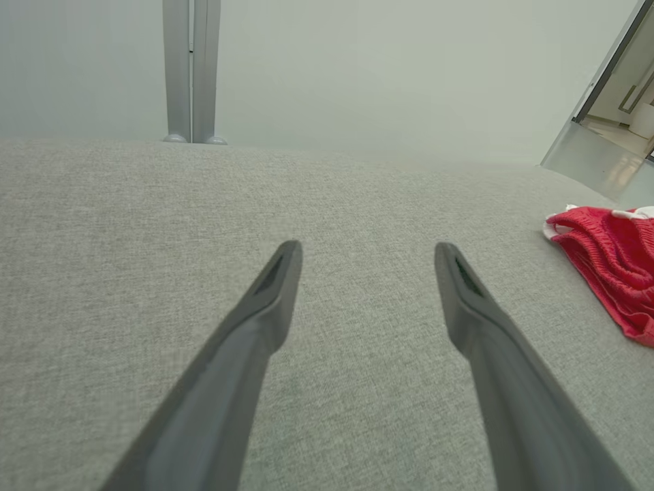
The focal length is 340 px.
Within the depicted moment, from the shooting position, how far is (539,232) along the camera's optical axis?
0.306 m

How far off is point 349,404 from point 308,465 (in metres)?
0.028

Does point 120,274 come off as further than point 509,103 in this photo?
No

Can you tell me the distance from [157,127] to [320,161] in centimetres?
37.0

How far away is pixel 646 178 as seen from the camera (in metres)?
2.524

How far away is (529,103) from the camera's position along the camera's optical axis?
2.620 ft

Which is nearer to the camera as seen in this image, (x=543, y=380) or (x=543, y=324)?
(x=543, y=380)

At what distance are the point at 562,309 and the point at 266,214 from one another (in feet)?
0.716

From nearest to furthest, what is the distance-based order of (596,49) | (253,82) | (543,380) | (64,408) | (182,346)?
(543,380) < (64,408) < (182,346) < (253,82) < (596,49)

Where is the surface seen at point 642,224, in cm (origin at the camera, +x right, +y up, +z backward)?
(25.4, 1.6, -24.0)

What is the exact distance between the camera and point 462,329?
0.256 feet

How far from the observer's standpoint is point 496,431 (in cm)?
6.0

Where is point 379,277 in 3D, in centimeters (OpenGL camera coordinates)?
(3.2, -2.0, -20.4)

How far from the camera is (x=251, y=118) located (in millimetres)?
605

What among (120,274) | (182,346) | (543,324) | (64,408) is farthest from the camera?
(543,324)

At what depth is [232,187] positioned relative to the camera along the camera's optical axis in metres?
0.252

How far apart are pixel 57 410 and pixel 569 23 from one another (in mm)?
1033

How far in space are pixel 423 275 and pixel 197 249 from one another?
138 millimetres

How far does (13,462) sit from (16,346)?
0.145 feet

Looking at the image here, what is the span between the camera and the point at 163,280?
170mm

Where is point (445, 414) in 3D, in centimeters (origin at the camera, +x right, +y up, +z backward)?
(5.3, -7.6, -14.6)

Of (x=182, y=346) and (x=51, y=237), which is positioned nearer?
(x=182, y=346)

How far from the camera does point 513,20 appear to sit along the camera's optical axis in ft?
2.098
